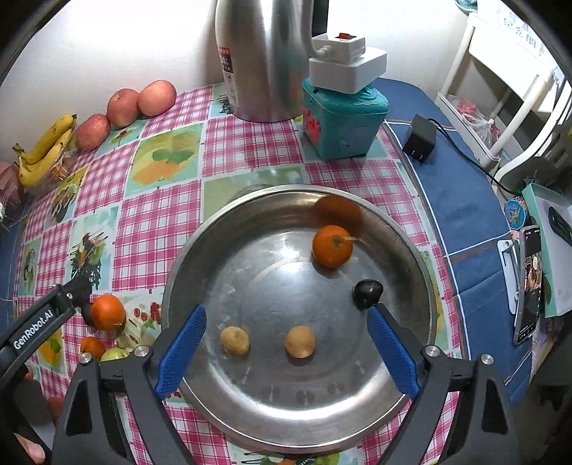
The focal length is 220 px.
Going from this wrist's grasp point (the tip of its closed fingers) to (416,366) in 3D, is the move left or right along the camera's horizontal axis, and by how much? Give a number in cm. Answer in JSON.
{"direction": "right", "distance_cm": 4.7}

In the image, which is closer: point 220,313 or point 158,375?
point 158,375

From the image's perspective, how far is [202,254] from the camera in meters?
0.184

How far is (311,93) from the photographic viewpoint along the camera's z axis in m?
0.181

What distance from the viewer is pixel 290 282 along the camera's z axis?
7.79 inches

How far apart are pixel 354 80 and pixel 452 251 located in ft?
0.701

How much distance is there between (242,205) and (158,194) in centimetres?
13.0

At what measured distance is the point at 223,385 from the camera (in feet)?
0.522

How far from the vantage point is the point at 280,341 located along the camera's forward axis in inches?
7.06

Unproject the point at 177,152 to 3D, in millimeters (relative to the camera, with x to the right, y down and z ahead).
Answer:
(-147, -127, 254)

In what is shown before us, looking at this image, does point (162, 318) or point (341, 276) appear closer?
point (162, 318)

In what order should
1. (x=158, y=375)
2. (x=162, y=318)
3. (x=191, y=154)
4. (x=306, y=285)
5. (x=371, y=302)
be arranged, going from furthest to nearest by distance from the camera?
(x=191, y=154) → (x=306, y=285) → (x=371, y=302) → (x=162, y=318) → (x=158, y=375)

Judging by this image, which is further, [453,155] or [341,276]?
[453,155]

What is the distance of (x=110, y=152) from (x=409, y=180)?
472 mm

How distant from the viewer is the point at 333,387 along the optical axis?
0.162 m

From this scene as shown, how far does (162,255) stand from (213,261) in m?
0.066

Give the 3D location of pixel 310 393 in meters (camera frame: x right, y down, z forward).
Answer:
(0.022, 0.129, 0.161)

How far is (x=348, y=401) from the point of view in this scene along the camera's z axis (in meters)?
0.153

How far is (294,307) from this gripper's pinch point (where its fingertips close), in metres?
0.064

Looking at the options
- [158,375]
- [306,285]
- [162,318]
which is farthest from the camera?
[306,285]

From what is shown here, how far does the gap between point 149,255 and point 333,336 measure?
0.205 meters

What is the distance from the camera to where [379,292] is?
0.173 metres

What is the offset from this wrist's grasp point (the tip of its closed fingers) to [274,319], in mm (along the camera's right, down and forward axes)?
(-11, 28, 57)

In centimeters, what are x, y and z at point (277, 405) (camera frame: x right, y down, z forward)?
(-0.7, 14.0, 15.7)

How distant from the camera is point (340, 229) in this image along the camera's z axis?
7.28 inches

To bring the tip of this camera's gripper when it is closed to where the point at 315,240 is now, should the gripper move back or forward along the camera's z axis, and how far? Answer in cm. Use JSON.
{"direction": "forward", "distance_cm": 5.5}

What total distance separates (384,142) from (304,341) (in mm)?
272
